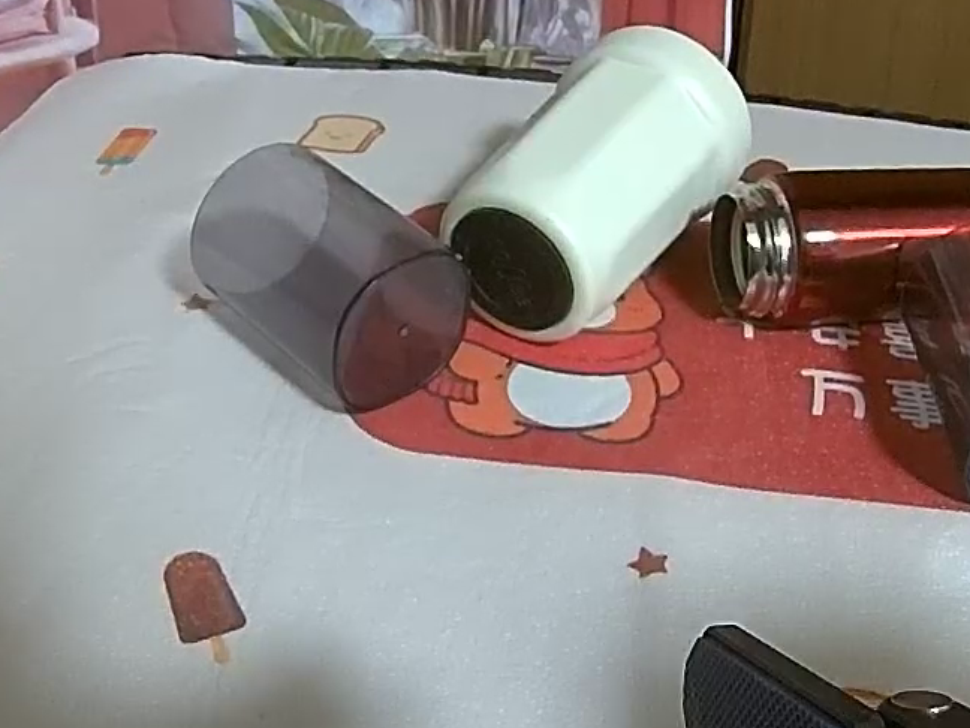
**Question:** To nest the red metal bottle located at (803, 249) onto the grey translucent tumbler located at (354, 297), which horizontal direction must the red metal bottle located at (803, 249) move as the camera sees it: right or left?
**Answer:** left

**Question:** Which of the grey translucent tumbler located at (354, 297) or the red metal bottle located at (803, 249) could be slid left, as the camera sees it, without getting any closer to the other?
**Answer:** the grey translucent tumbler

